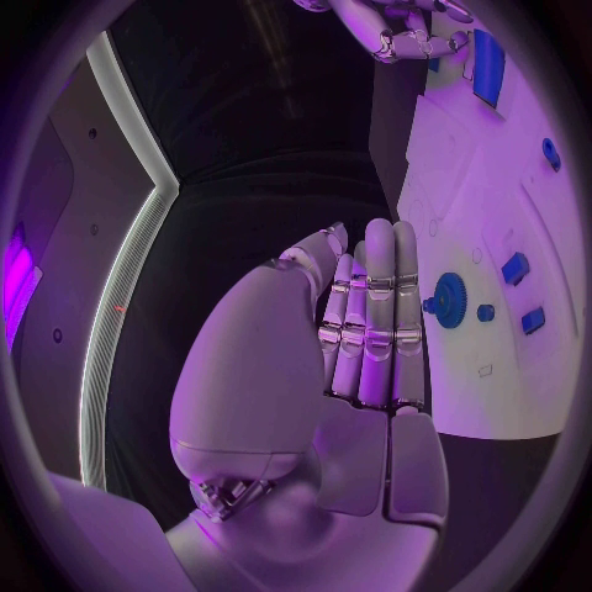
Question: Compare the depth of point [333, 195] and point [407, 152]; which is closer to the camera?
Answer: Point [407, 152]

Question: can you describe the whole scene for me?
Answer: a pale robot hand with jointed fingers reaches forward beside a white surface with several blue pieces scattered on it. another robot hand shows at the top, and everything has a purple tint. there's dark material in the middle and a bright curved strip on the left.

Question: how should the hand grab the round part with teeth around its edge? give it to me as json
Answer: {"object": "toothed round part", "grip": "gentle pinch with thumb and fingers", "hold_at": "opposite sides of the rim", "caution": "don't squeeze hard on the teeth or bump the pieces nearby"}

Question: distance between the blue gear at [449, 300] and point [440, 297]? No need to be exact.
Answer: About 18 mm

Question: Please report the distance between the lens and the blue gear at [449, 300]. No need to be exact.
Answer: About 163 mm

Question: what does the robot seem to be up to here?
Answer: it looks like it's getting ready to pick up or sort the small blue parts on the table.

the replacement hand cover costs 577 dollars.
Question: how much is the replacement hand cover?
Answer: 577 dollars

